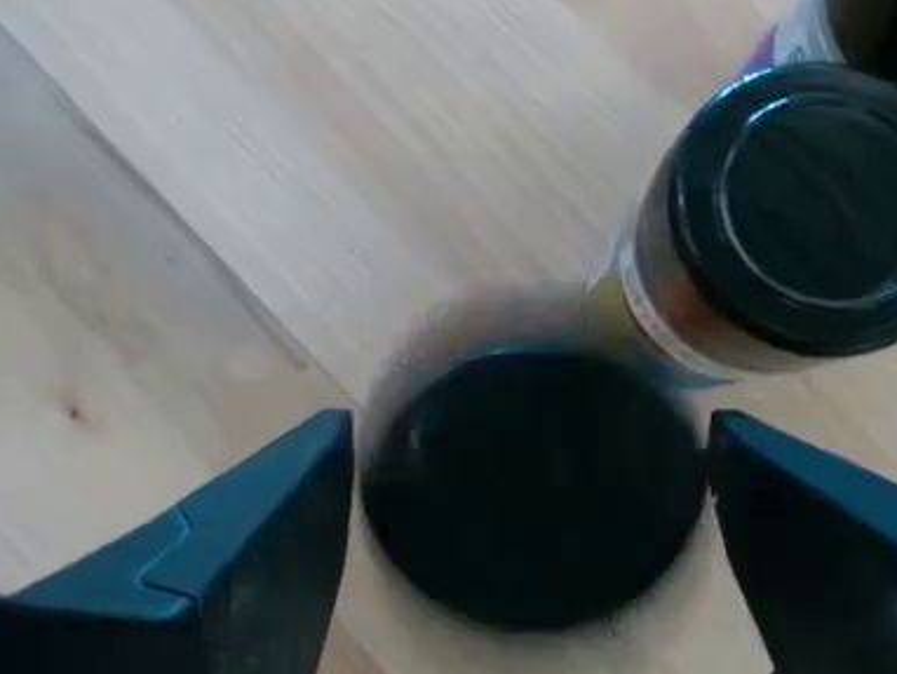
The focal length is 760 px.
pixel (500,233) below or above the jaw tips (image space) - above
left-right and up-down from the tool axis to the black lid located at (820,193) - right 4.0 cm; up 3.4 cm
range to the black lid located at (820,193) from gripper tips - 5.3 cm
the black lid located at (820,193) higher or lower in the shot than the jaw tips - higher
